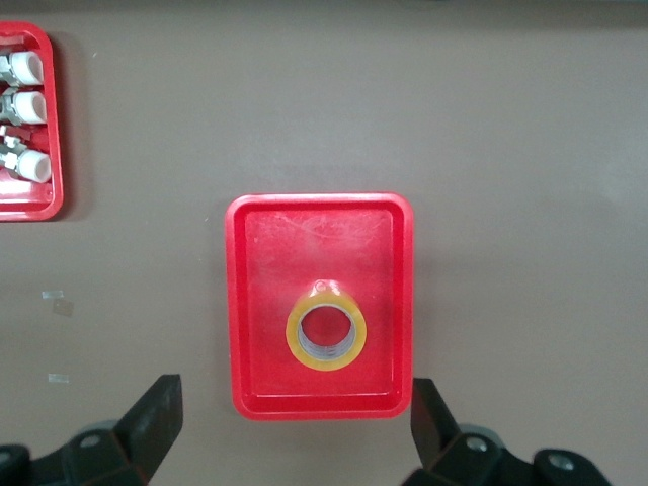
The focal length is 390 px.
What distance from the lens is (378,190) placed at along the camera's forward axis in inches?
22.50

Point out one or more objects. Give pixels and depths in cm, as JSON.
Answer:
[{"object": "tape", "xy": [326, 330], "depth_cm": 59.1}, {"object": "tray", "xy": [305, 238], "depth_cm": 57.7}]

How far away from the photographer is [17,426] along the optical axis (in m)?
0.603

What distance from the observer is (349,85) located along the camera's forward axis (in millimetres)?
557

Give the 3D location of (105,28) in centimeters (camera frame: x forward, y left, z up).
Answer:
(54.7, 31.1, 30.4)

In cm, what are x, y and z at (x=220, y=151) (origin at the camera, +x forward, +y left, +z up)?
(56.5, 15.4, 13.5)

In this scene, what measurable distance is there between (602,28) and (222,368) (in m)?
0.742

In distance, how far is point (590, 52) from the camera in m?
0.554

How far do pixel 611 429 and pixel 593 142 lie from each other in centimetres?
44.5

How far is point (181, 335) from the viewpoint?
1.941 feet

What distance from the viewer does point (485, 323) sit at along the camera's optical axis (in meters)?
0.592

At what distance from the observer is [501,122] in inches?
22.16

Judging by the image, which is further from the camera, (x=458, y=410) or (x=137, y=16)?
(x=458, y=410)

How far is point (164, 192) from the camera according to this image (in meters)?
0.570

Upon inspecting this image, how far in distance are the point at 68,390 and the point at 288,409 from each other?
342 mm

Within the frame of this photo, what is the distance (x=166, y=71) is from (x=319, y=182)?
268mm

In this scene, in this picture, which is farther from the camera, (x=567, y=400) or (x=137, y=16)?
(x=567, y=400)

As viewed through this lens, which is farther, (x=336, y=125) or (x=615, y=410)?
(x=615, y=410)
